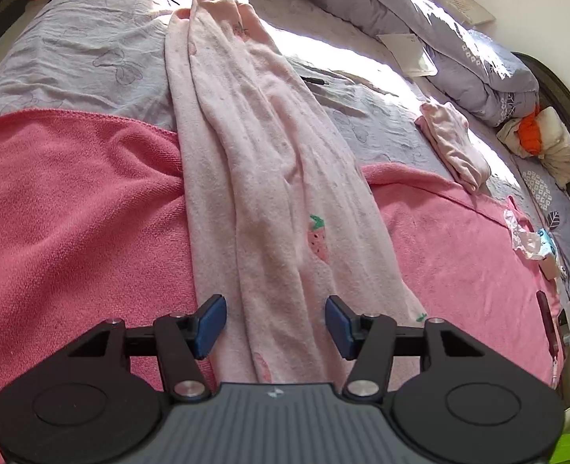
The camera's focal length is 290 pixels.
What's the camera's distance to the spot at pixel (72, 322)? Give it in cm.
Around 10.6 centimeters
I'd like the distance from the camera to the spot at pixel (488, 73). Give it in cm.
Around 77.7 centimeters
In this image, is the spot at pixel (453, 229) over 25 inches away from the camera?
No
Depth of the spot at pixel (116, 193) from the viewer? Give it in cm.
Around 14.1 centimeters
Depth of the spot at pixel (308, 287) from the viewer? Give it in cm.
Around 17.3 centimeters
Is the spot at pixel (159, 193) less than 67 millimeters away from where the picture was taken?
No
